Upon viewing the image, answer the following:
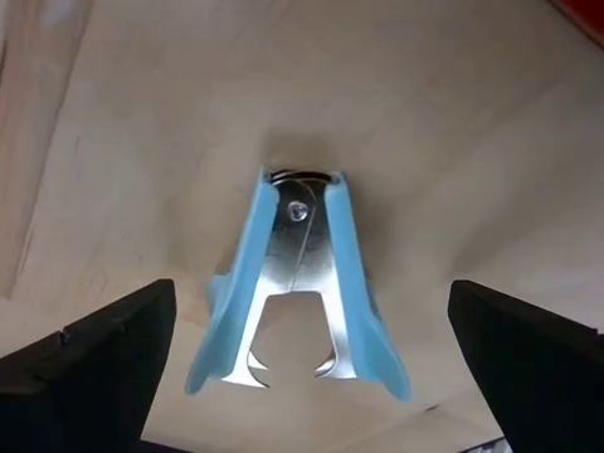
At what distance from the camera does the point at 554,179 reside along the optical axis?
0.092m

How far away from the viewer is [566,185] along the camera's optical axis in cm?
9.3

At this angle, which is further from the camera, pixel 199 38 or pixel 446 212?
pixel 446 212

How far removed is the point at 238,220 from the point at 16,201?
0.053 m

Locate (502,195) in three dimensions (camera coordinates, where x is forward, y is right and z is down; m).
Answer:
(0.095, 0.045, -0.007)

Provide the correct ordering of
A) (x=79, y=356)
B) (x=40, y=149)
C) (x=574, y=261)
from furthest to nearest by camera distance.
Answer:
(x=574, y=261), (x=40, y=149), (x=79, y=356)

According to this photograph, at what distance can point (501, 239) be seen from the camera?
10.5 cm

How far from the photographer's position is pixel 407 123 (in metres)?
0.081

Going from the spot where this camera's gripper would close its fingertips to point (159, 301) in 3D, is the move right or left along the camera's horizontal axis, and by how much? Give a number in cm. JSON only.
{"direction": "left", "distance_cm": 3.5}

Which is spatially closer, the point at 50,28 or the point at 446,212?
the point at 50,28

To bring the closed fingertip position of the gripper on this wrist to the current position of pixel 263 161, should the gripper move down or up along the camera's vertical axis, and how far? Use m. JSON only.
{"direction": "up", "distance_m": 0.034}

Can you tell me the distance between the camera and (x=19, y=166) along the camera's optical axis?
0.085m

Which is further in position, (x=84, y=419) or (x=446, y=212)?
(x=446, y=212)

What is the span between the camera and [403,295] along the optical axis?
4.72 inches

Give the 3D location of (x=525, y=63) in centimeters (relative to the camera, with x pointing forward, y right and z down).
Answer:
(7.4, 3.9, -2.9)

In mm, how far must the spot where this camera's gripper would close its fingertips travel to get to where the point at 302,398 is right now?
77

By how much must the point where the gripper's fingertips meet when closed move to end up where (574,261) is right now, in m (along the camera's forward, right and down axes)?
(0.002, 0.069, -0.011)

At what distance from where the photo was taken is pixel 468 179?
9.1 cm

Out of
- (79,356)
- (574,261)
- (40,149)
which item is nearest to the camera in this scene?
(79,356)

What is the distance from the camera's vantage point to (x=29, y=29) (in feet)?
0.216

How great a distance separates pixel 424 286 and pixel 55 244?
0.101 meters

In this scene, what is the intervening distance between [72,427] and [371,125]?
0.073 metres

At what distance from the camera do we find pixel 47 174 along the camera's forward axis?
86 millimetres

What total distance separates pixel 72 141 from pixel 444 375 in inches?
5.72

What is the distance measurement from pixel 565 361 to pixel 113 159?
9.3cm

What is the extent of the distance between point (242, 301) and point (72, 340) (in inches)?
1.33

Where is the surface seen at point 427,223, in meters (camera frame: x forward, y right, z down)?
(0.100, 0.030, -0.001)
